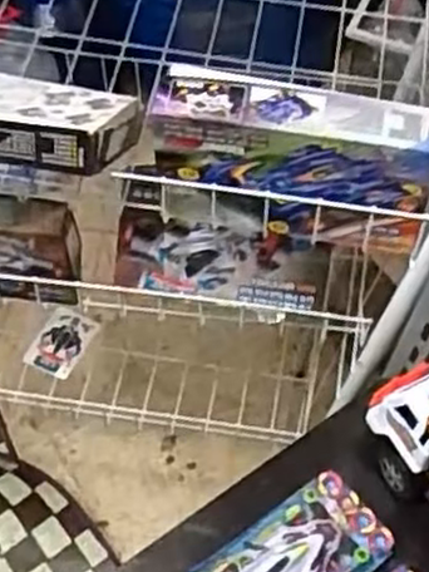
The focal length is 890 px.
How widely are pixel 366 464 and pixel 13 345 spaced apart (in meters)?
1.004

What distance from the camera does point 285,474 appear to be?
890 millimetres

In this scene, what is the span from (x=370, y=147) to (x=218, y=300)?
319 mm

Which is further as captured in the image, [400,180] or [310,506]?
[310,506]

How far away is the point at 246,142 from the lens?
716mm

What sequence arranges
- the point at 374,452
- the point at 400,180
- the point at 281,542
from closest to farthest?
the point at 400,180 → the point at 281,542 → the point at 374,452

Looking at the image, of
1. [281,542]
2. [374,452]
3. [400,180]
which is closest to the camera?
[400,180]

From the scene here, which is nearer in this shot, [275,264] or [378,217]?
[378,217]

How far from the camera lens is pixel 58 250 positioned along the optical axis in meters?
0.937

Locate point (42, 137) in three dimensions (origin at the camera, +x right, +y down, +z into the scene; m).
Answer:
(-0.137, -0.119, 0.727)

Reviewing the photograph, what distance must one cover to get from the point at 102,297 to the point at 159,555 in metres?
0.297

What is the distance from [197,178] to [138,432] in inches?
39.52

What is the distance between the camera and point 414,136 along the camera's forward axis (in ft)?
2.268

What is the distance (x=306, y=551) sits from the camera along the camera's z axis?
2.637ft

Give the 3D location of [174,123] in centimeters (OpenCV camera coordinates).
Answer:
(-3.1, -12.9, 71.2)

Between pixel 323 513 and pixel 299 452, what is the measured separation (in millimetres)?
80

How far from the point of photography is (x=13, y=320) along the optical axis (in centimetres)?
178.4

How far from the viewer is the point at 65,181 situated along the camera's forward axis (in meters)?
1.078

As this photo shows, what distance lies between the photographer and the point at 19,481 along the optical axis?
1560mm

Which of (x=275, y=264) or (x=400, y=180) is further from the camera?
(x=275, y=264)

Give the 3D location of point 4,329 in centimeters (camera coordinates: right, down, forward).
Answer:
(-40.5, 8.4, 176.7)

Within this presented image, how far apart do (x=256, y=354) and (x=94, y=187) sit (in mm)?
752

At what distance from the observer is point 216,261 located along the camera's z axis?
0.975 metres
